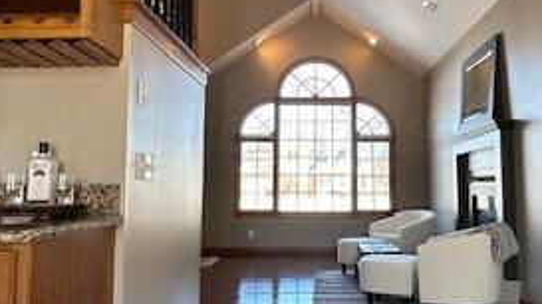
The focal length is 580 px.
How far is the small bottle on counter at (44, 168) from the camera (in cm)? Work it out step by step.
Edges: (45, 141), (39, 203)
Physical span ≈ 21.7 cm
Span in pixels = √((45 - 39)² + (203 - 141)²) = 62 px
Depth = focal length · physical span / span in pixels = 580 · 21.7 / 62 = 203.0 cm
